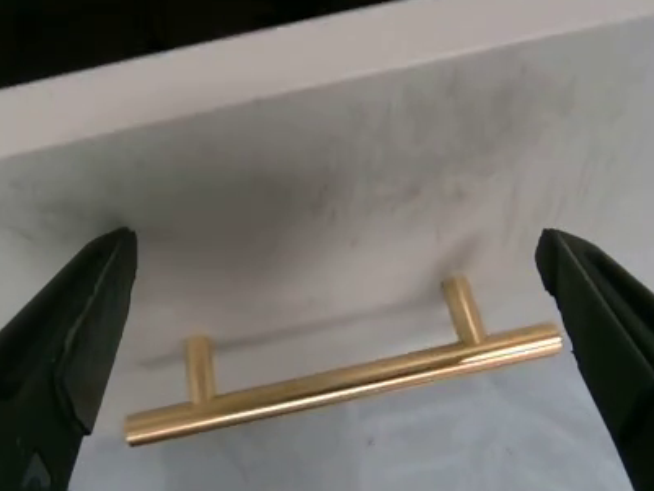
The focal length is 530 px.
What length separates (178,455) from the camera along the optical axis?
2.076 ft

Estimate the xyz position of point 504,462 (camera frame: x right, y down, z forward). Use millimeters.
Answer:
(201, 247, 607)

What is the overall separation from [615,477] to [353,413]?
296mm

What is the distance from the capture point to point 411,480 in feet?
1.984

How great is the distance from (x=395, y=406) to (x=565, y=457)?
0.641 ft

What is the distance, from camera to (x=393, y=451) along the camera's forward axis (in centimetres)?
61.8

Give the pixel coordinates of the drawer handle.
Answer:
(344, 384)

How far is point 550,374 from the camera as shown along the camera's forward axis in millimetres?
648

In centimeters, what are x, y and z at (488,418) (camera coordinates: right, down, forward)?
(18.9, 20.4, 63.1)

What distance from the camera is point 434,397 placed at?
2.119 ft

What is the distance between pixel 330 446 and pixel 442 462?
0.131 m

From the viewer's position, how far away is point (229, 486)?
613mm

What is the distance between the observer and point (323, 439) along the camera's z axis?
2.070 ft

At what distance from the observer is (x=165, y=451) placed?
0.635 meters
